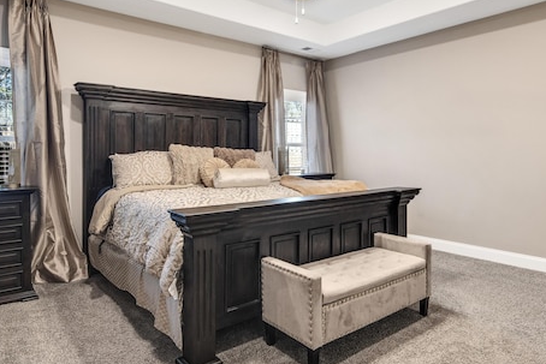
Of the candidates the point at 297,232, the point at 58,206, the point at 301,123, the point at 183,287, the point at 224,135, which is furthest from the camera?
the point at 301,123

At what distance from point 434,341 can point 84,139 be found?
3585mm

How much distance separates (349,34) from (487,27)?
5.42 ft

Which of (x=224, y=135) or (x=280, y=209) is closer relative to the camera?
(x=280, y=209)

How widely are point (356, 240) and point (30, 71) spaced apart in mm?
3286

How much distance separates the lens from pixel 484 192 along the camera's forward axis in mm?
4348

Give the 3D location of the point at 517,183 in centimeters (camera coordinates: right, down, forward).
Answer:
(269, 1, 406)

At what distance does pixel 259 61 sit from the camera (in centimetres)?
541

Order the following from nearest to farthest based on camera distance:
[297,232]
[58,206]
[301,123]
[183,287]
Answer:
[183,287] < [297,232] < [58,206] < [301,123]

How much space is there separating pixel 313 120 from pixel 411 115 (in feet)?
5.13

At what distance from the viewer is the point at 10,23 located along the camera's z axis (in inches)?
138

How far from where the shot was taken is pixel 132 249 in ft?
9.06

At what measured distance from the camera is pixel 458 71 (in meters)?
4.50

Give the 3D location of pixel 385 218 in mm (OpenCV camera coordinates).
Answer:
(977, 308, 3273)

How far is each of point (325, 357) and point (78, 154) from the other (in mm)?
3224

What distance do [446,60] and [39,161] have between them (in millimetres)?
4629

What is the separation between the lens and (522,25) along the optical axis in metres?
3.92

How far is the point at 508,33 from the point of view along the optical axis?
404 centimetres

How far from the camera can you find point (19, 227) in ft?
10.7

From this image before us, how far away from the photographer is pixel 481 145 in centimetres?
434

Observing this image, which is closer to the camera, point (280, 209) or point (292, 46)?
point (280, 209)

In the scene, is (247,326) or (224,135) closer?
(247,326)

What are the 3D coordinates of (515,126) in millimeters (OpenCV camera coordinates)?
(2669, -611, 4047)
